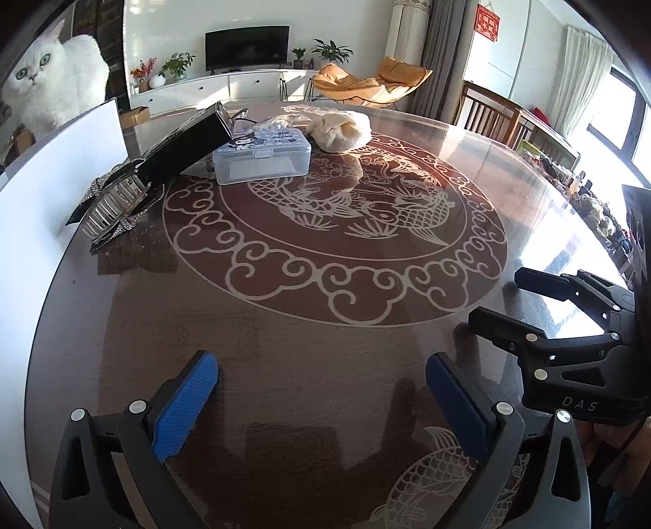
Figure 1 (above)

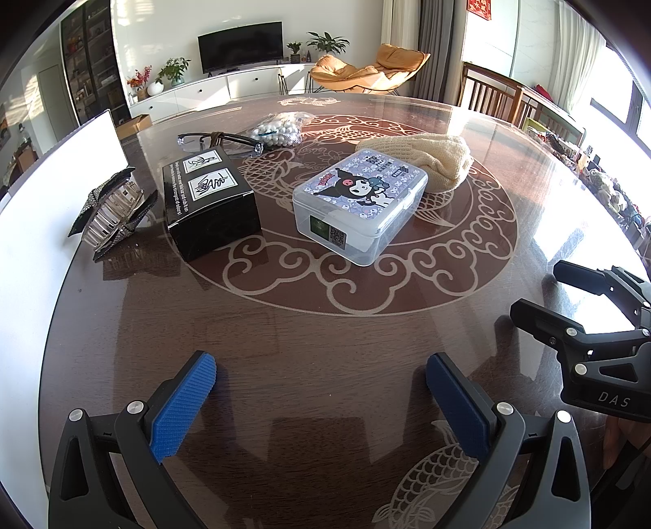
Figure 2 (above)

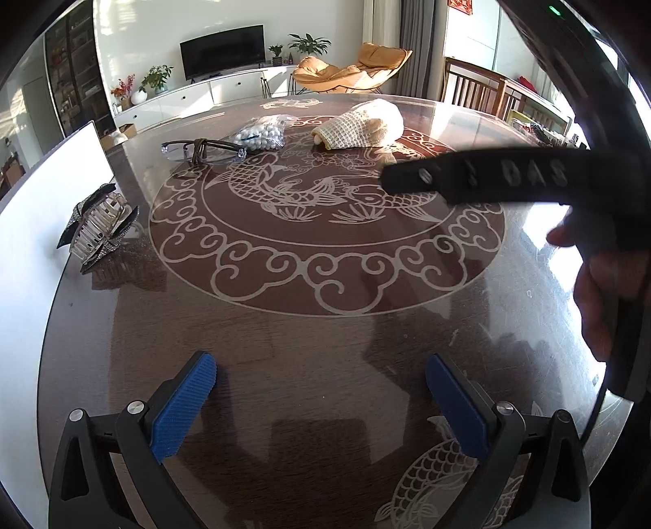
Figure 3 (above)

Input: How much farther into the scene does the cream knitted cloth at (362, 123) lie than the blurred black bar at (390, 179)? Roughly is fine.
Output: 0.10 m more distance.
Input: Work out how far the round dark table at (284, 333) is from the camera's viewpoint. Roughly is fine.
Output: 0.12 m or so.
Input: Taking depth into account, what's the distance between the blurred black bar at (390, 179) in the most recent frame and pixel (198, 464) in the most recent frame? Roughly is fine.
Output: ~0.17 m
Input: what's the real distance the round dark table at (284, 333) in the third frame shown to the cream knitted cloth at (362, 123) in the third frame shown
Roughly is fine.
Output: Just about 0.23 m.
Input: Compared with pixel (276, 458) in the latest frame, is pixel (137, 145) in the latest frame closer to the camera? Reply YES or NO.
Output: NO
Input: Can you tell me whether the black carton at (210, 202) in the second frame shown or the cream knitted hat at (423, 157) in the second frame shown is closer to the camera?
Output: The closer one is the black carton.
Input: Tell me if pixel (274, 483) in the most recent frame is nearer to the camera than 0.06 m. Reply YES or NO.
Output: NO
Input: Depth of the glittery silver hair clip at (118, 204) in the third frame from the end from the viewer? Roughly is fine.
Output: 0.14 m or so.
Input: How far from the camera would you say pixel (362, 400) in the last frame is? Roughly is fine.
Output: Pixel (362, 400) in the last frame sits about 0.10 m away.
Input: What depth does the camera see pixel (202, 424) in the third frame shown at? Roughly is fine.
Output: I'd estimate 0.09 m.
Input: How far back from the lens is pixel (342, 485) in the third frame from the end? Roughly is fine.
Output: Close to 0.08 m.
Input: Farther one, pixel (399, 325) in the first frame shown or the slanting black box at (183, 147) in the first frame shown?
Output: The slanting black box at (183, 147) in the first frame shown is further.
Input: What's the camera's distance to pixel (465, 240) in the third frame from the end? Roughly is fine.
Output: That's 0.19 m.
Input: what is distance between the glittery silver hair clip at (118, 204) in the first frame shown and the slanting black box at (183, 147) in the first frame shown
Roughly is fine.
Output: Estimated: 0.07 m.
